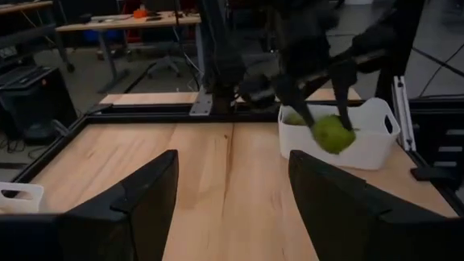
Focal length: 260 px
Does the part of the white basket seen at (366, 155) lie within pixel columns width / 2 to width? Yes.
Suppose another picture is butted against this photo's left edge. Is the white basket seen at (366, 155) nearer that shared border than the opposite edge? No.
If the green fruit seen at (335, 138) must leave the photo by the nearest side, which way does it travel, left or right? Right.
